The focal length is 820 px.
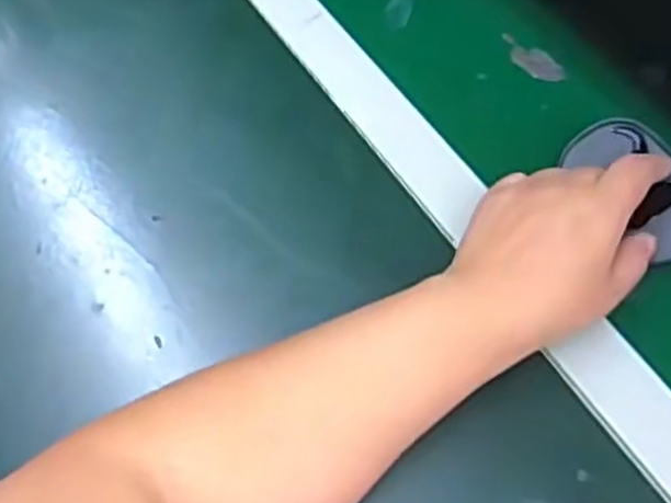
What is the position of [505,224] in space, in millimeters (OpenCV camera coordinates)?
(88, -16, 446)

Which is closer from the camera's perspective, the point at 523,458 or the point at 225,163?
the point at 523,458

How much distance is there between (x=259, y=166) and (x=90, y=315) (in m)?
0.140

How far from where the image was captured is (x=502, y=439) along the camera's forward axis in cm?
44.0

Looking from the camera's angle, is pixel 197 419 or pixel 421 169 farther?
pixel 421 169

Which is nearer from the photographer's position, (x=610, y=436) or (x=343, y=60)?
(x=610, y=436)

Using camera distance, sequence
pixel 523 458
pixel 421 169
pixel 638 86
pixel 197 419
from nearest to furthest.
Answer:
1. pixel 197 419
2. pixel 523 458
3. pixel 421 169
4. pixel 638 86

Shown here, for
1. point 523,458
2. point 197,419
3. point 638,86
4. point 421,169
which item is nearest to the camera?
point 197,419

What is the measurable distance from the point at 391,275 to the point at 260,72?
0.559 feet

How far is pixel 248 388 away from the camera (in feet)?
1.210

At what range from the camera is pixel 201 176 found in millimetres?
499

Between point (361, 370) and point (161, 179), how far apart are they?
0.194 m

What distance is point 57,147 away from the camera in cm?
49.4

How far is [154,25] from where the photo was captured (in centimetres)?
55.4

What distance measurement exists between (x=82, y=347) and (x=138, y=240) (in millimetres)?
70

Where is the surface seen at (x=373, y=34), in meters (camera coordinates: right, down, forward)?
(0.026, -0.153, 0.572)

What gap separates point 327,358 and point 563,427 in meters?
0.142

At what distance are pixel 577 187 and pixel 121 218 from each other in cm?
25.7

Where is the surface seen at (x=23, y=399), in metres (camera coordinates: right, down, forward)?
(-0.166, 0.079, 0.427)

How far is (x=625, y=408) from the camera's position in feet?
1.486

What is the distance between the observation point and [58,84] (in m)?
0.518

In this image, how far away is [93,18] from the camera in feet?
1.819

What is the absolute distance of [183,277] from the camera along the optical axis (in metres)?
0.471
